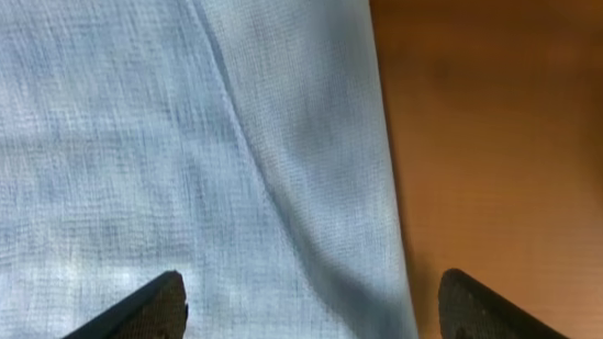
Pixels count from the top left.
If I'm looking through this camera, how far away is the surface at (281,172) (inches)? About 6 inches
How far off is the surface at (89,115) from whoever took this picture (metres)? About 0.16 metres
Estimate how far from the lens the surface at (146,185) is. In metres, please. About 0.16 metres
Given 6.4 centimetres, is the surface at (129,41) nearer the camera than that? No
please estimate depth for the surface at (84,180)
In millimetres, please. About 164 millimetres
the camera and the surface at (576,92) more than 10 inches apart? No
